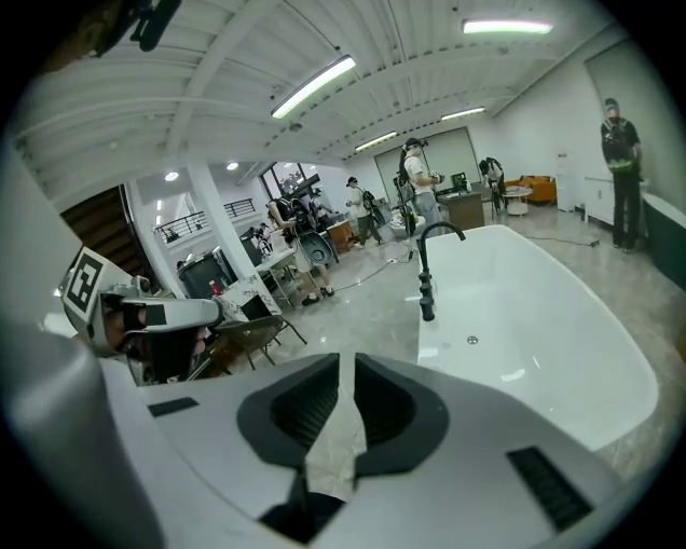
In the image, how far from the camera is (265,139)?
2.346 metres

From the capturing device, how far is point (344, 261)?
3586 mm

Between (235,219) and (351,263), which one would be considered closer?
(351,263)

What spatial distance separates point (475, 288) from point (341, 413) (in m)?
1.358

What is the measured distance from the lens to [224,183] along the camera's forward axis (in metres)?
6.489

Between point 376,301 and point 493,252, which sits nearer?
point 493,252

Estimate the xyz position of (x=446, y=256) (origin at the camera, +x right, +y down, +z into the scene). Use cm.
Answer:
(85.8, -15.4, 121.8)

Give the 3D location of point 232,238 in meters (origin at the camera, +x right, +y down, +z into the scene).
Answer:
(-1.503, -0.483, 1.957)

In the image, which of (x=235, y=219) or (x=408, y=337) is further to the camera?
(x=235, y=219)

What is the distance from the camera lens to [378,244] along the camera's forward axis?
376.3 cm

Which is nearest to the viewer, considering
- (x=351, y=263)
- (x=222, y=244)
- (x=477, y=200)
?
(x=477, y=200)

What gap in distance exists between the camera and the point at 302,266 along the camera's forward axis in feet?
7.097

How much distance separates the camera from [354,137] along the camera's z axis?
362.3 cm

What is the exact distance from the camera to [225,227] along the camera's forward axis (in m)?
1.888

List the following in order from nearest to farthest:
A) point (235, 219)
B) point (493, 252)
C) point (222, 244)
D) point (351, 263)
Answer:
point (493, 252) < point (222, 244) < point (351, 263) < point (235, 219)

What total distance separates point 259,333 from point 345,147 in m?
5.215

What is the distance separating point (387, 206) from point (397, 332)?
5.121 metres

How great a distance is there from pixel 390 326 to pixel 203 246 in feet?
27.402

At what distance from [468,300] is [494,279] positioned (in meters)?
0.314

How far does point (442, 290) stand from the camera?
1.273 metres

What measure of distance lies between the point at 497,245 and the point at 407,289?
1003 millimetres

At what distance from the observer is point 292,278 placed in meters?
2.868

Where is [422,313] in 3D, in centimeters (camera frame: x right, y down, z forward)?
(30.2, 14.9, 57.5)
